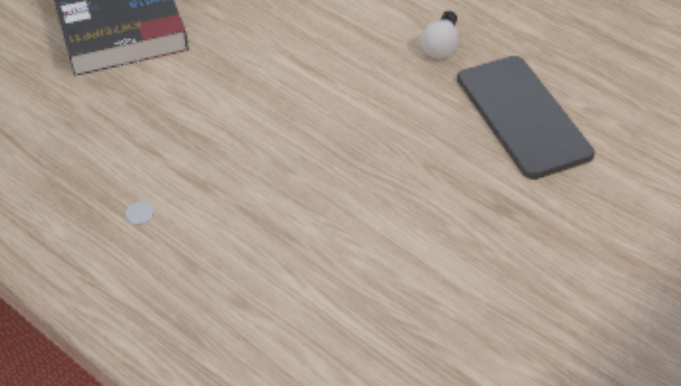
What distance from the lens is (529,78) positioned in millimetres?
1074

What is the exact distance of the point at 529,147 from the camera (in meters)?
1.01

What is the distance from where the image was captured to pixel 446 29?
3.544 ft

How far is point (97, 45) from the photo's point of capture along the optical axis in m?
1.08

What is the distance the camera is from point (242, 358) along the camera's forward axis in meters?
0.87

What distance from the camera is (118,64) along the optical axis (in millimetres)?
1103

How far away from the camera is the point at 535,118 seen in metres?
1.04

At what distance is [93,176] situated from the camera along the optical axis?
100.2 centimetres

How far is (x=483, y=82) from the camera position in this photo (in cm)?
107.1
